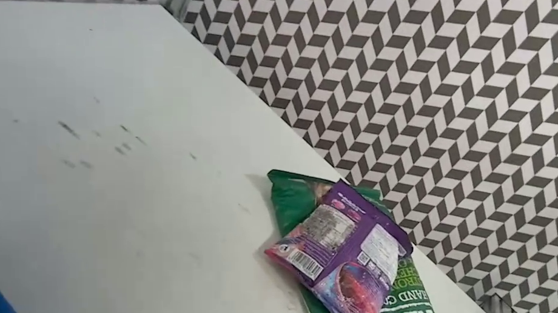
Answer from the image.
**Question:** the purple packet @ (342,250) how wide
[centimeters] Just the number.
**Answer:** 11.7

**Question:** How far does the purple packet @ (342,250) lie from the point of view of this shot? [centimeters] Just the number.
**Answer:** 44.9

